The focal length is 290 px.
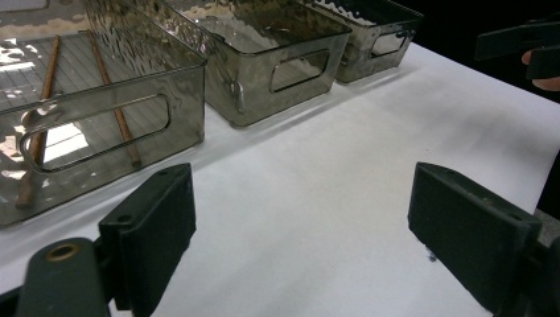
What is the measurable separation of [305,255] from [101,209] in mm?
141

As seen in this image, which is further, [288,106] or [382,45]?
[382,45]

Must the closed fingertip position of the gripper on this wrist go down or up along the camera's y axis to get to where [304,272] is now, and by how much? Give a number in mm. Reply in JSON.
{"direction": "down", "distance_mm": 66}

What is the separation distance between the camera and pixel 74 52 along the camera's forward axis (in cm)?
32.2

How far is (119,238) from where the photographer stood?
6.3cm

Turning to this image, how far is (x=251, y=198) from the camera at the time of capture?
0.721 ft

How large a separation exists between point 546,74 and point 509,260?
0.779 ft

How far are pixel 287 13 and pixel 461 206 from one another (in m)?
0.359

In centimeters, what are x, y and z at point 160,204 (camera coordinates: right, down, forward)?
(-3.1, 1.2, 7.5)

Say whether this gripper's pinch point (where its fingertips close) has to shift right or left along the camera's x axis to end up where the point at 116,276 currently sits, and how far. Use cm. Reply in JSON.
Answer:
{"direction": "left", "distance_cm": 4.8}

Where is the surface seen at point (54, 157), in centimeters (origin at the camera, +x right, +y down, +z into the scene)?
(-16.8, -0.1, 21.1)

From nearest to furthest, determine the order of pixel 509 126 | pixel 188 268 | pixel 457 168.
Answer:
pixel 188 268 → pixel 457 168 → pixel 509 126

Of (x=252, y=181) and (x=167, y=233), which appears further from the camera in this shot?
(x=252, y=181)

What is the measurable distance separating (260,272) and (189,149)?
4.82 inches

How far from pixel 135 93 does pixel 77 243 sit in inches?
5.37

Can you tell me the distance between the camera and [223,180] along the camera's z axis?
22.8 cm

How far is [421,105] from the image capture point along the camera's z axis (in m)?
0.378

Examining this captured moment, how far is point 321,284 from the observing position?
0.180m

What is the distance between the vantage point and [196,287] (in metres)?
0.166

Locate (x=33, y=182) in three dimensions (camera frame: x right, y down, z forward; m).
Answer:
(-0.144, 0.014, 0.166)

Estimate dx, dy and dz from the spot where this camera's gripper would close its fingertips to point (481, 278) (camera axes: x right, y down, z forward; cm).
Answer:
(4.0, 2.2, -4.4)

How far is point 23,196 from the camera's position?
166 mm

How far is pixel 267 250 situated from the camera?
19.1 centimetres

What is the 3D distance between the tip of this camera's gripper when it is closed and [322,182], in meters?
0.135

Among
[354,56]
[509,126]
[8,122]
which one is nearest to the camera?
[8,122]

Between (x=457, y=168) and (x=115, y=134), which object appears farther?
(x=457, y=168)

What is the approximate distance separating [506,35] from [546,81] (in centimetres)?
5.8
